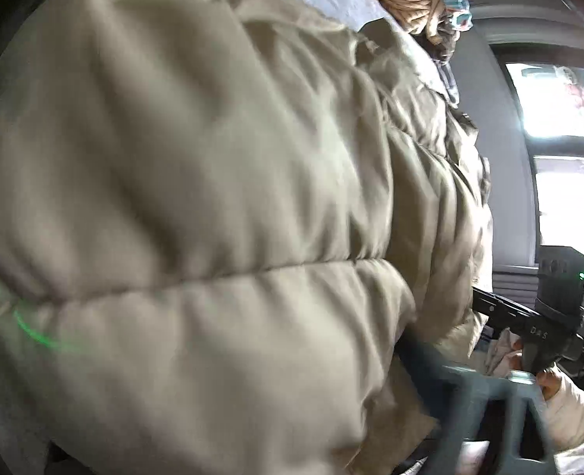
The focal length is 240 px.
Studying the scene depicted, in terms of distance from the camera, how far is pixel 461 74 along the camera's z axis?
846 mm

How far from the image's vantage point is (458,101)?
56.9 cm

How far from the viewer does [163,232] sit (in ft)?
0.142

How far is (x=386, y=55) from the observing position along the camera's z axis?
0.130 meters

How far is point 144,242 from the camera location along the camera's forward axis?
0.138ft

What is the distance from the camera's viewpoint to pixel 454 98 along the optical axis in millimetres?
550

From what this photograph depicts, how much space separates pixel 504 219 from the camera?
2.709ft

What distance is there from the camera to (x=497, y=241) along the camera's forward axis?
859 mm

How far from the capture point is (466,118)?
8.84 inches
